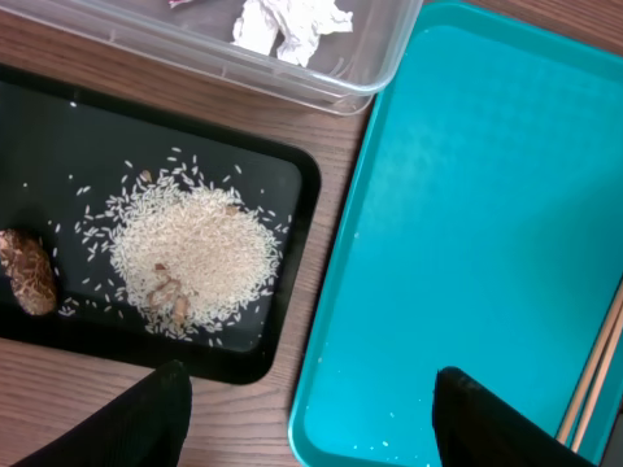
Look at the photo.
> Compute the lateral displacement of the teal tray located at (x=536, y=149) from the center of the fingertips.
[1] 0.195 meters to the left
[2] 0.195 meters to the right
2
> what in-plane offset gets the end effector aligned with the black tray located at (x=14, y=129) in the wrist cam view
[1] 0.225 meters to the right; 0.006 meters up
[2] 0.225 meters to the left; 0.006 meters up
2
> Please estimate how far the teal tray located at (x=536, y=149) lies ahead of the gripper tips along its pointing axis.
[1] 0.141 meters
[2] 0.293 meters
2
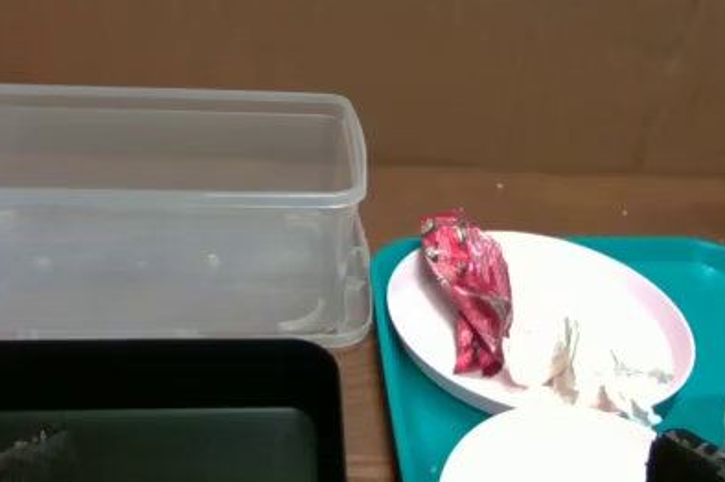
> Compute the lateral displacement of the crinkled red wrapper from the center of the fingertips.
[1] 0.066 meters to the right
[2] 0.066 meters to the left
1
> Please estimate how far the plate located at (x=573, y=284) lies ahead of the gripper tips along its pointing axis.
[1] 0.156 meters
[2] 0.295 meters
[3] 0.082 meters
2
